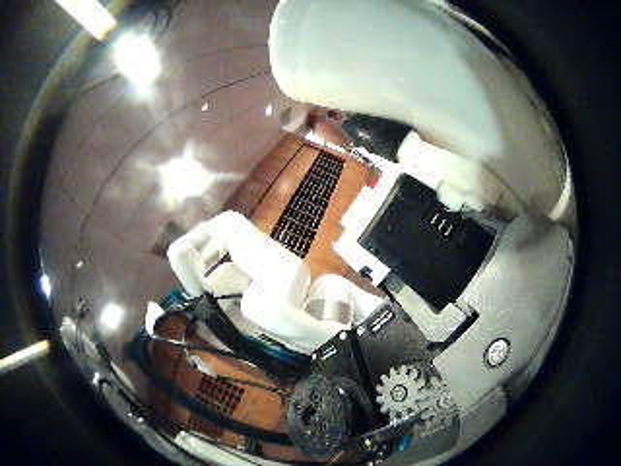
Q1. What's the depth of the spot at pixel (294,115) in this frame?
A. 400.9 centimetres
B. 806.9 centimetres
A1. A

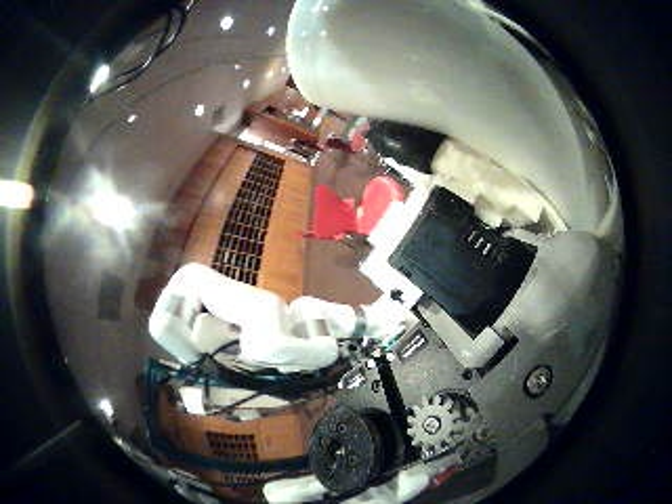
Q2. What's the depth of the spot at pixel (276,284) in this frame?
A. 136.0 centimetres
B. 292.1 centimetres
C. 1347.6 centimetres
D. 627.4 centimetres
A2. B

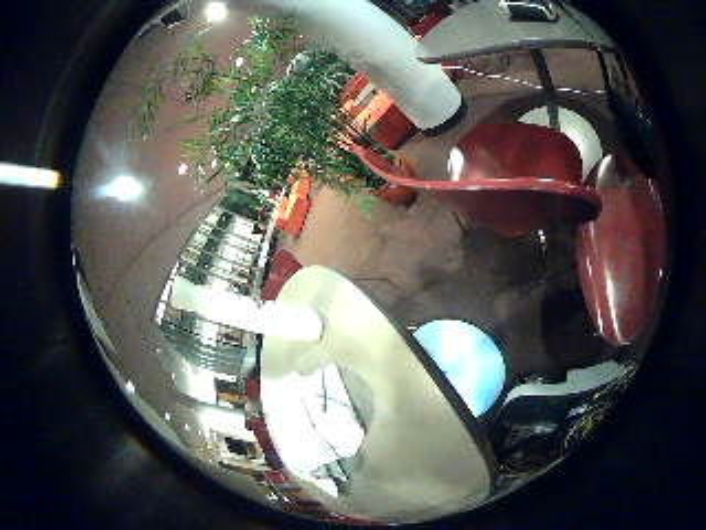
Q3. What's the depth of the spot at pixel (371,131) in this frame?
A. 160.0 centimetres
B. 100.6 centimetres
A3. A

